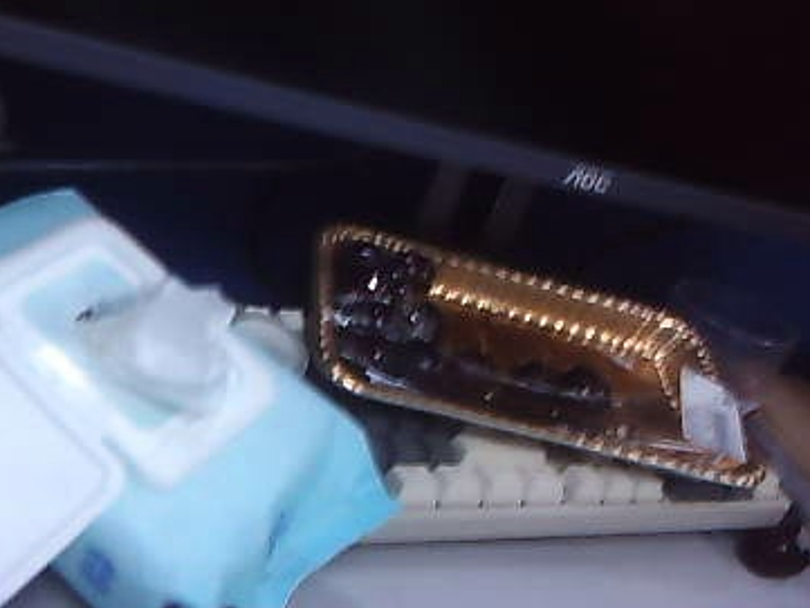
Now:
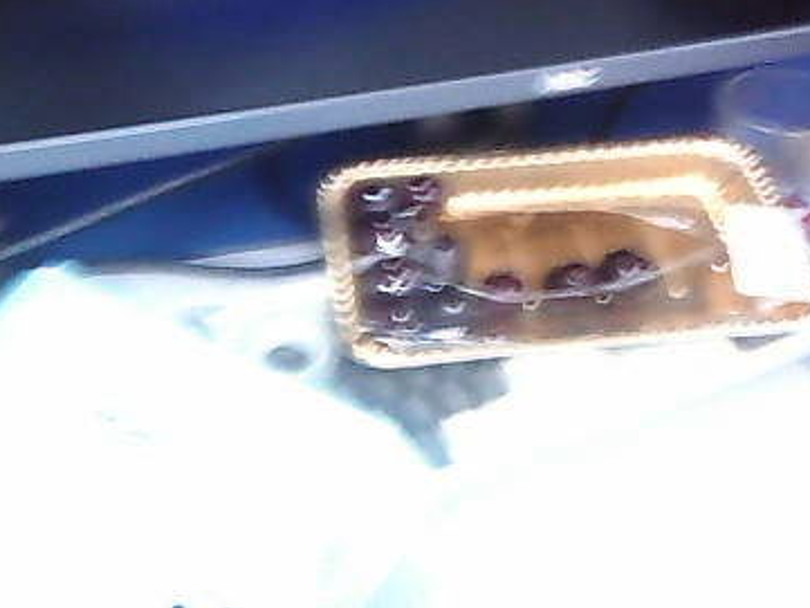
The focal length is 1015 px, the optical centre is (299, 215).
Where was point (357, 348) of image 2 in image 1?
[332, 367]
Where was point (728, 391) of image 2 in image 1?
[641, 543]
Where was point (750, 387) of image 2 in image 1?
[662, 545]
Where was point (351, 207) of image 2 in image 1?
[340, 255]
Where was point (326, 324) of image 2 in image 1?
[300, 341]
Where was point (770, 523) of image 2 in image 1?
out of view
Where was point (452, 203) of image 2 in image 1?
[434, 285]
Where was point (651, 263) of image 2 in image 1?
[604, 390]
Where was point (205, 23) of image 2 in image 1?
out of view
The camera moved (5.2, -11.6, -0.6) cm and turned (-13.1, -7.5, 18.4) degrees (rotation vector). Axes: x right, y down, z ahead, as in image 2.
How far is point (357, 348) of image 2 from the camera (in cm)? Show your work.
Same point in image 1: (332, 367)
Lens distortion: small
With the camera's turn undone = (332, 367) rotated by (13.1, 7.5, -18.4) degrees = (474, 98)
Shift in y = 98 - 348 = -250 px
Pixels from centre = 98 - 215 = -117 px
Depth = (focal length × move down - pixels from centre × move ahead) / shift = (1015 × (-11.6) - (-117) × (-0.6)) / (-250) = (-11774 - 70.2) / (-250) = -11844.2 / (-250) = 47.4 cm
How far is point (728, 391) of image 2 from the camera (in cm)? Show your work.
Same point in image 1: (641, 543)
Lens distortion: small
With the camera's turn undone = (641, 543) rotated by (13.1, 7.5, -18.4) degrees = (833, 169)
Shift in y = 169 - 391 = -222 px
Pixels from centre = 169 - 215 = -46 px
Depth = (focal length × move down - pixels from centre × move ahead) / shift = (1015 × (-11.6) - (-46) × (-0.6)) / (-222) = (-11774 - 27.6) / (-222) = -11801.6 / (-222) = 53.2 cm
